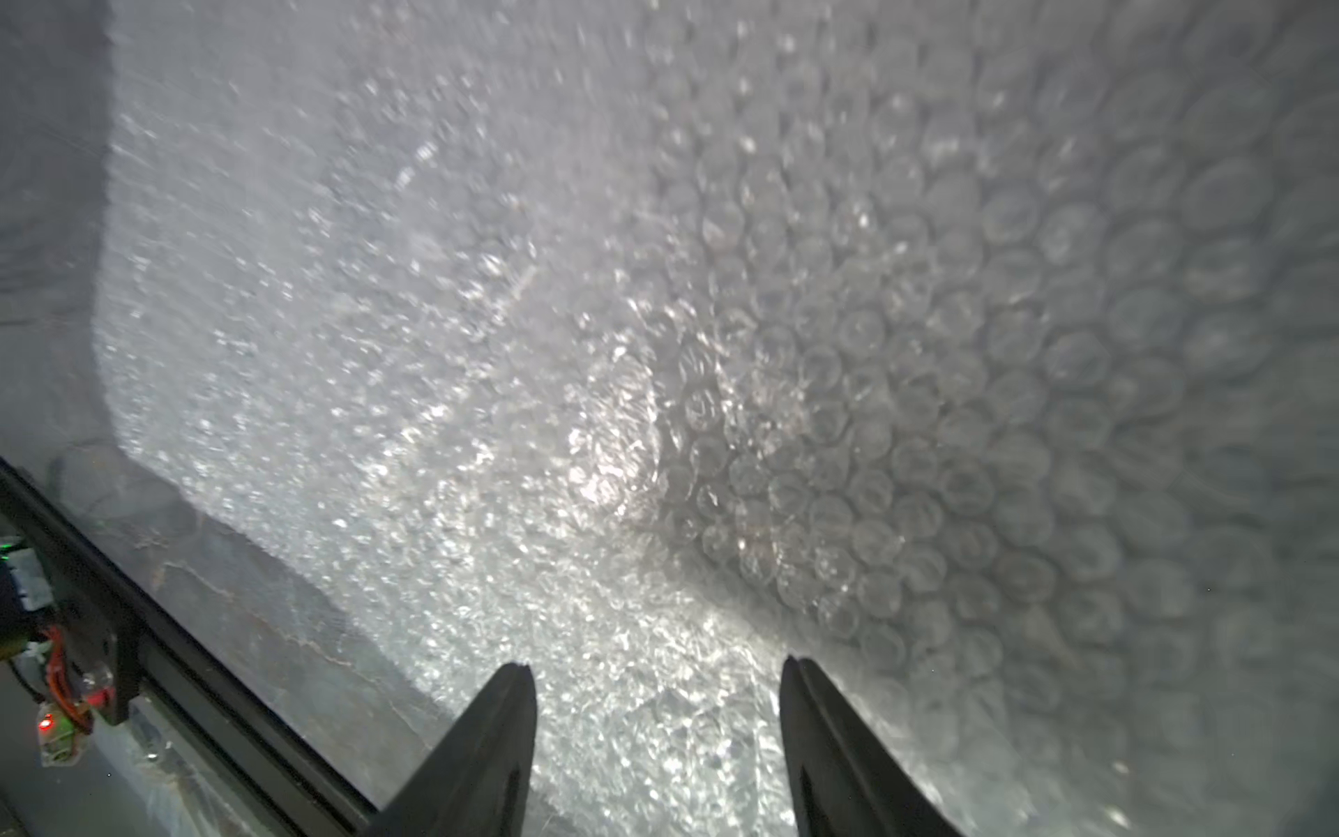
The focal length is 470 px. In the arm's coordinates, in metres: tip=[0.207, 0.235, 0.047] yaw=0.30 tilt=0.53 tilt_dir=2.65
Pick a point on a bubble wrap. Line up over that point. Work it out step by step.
Bubble wrap: pixel (681, 338)
Where the gripper would land: (708, 608)
Error right in the image ~ -0.007 m
Error up in the image ~ 0.067 m
Image right, in the arm's axes = (cos(yaw), sin(yaw)) = (cos(0.30), sin(0.30)) = (0.955, 0.296)
Image up, in the arm's axes = (-sin(yaw), cos(yaw)) = (-0.296, 0.955)
Move = error right * image right + error up * image up = -0.007 * (0.955, 0.296) + 0.067 * (-0.296, 0.955) = (-0.027, 0.062) m
New position = tip + move = (0.207, 0.235) + (-0.027, 0.062) = (0.180, 0.297) m
Distance to move = sqrt((-0.027)**2 + 0.062**2) = 0.068 m
Lined up to begin with (within 0.02 m)? 0.068 >= 0.02, so no
